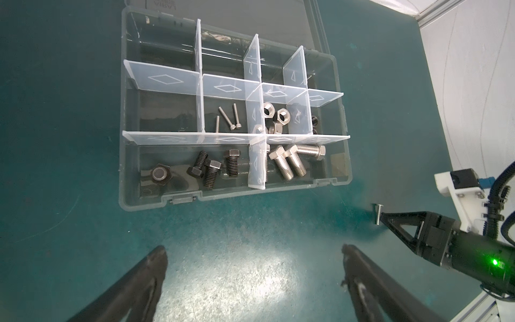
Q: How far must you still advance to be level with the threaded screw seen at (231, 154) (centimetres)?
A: 14.9
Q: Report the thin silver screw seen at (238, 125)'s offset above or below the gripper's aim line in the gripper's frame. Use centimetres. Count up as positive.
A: 0.7
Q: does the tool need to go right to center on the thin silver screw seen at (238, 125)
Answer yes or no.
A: No.
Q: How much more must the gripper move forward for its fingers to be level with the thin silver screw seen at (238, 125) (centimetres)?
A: 18.9
